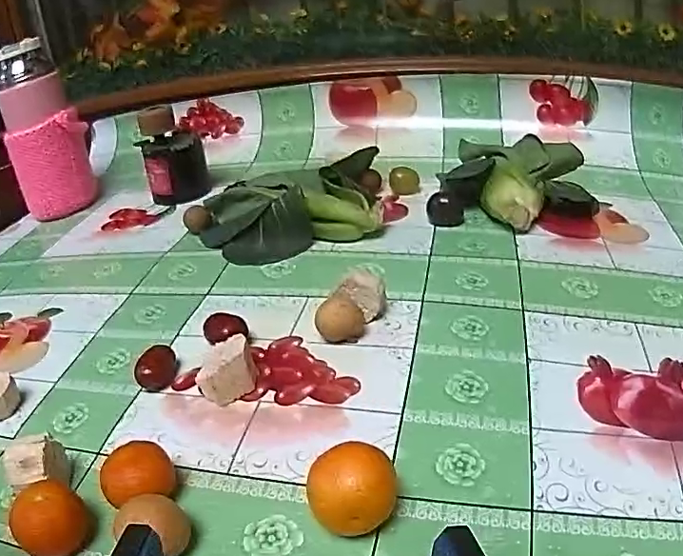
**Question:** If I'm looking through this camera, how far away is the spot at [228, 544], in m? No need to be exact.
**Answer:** About 0.20 m.

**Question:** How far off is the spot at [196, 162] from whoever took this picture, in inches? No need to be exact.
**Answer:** About 21 in.

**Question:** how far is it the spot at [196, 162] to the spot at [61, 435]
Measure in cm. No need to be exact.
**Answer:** About 32 cm.

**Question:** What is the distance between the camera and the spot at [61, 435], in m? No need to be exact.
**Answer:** About 0.26 m.

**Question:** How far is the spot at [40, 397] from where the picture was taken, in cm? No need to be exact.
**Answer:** About 29 cm.

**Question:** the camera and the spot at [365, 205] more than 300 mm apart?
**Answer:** Yes.

